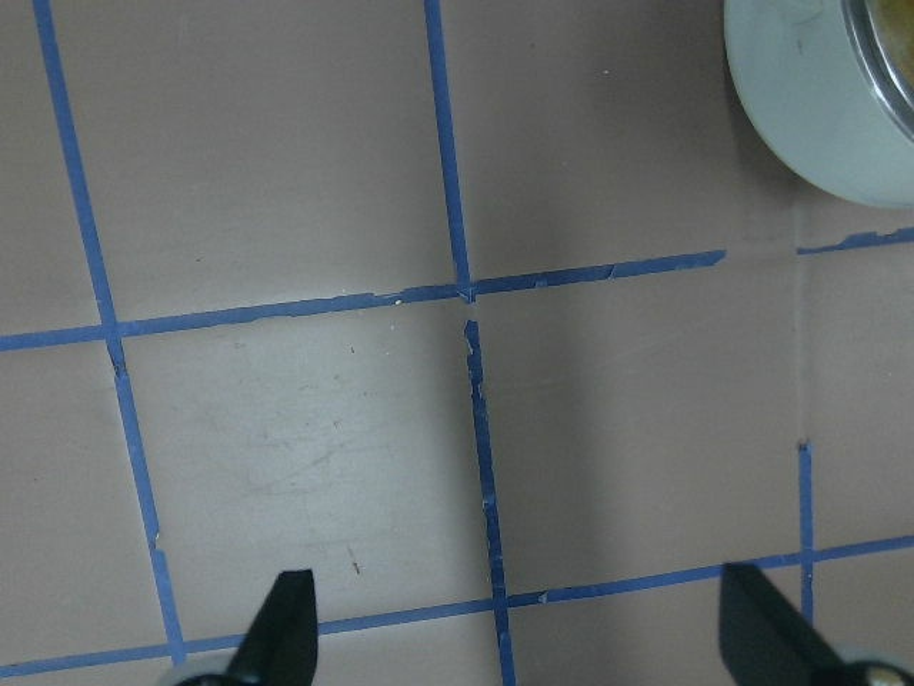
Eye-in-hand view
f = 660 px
For the fingers to point right at the lid near [880, 25], the wrist-cam view says move up.
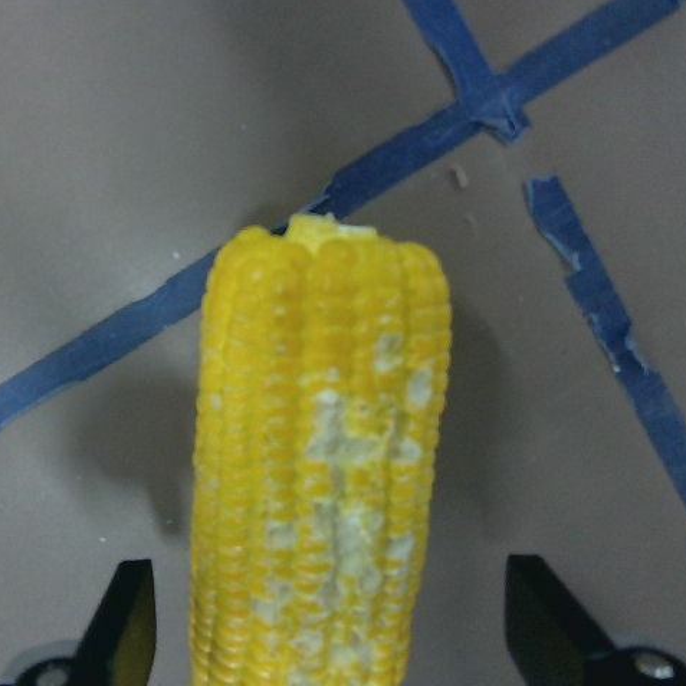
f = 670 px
For the fingers to point right at the corn near [325, 348], the wrist-cam view says move up.
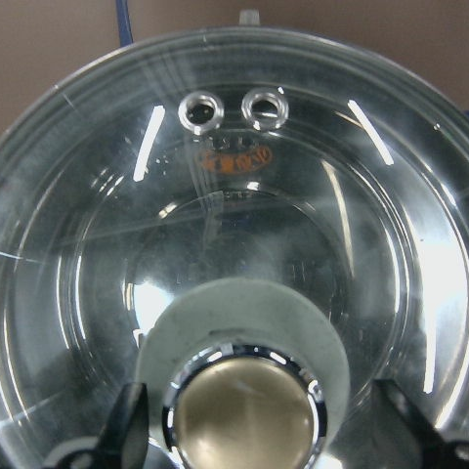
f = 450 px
For the fingers to point right at the lid near [223, 197], the wrist-cam view says move up.
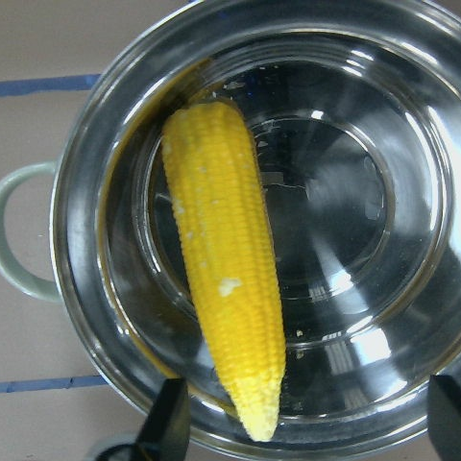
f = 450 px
For the fingers to point right at the corn near [206, 144], the wrist-cam view says move up.
